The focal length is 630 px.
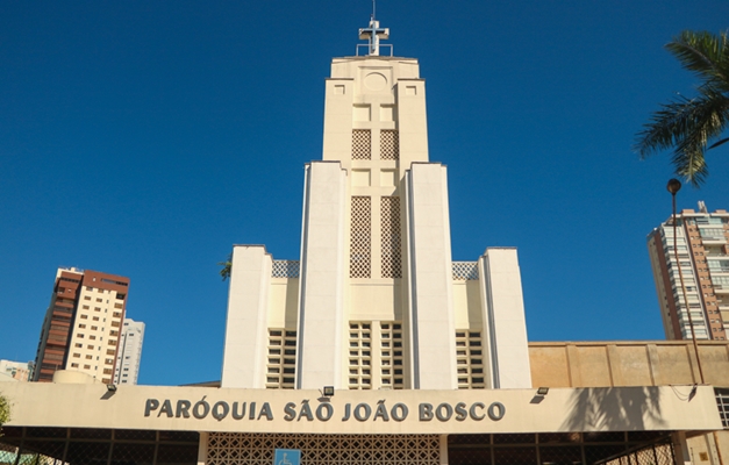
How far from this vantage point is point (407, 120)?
27.5m

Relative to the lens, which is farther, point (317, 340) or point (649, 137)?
point (317, 340)

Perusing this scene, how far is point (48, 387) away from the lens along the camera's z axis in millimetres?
16844

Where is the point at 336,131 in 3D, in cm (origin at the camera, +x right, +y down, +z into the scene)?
(-120, -431, 2714)

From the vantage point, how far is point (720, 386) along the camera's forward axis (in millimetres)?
24531

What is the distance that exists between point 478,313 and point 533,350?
12.1ft

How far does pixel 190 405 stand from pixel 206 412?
485mm

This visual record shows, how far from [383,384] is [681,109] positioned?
12.9 metres

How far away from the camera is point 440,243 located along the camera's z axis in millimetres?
23719

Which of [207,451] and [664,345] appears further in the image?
[664,345]

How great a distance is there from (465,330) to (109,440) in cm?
1235

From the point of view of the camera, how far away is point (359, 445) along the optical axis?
17.4 metres

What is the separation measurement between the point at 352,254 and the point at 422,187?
3779 millimetres

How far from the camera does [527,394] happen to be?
1688cm

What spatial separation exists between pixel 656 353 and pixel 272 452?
16445mm

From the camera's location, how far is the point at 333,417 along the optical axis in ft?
54.7

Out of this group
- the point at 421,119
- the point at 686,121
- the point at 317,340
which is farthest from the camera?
the point at 421,119

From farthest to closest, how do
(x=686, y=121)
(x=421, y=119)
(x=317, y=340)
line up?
(x=421, y=119) > (x=317, y=340) > (x=686, y=121)

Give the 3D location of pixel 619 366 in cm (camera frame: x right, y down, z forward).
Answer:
(1019, 537, 2533)

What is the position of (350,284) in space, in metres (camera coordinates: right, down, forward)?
(-0.53, 1.96, 23.97)

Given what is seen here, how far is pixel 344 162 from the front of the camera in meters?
26.4

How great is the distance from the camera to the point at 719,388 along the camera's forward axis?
24.6 m
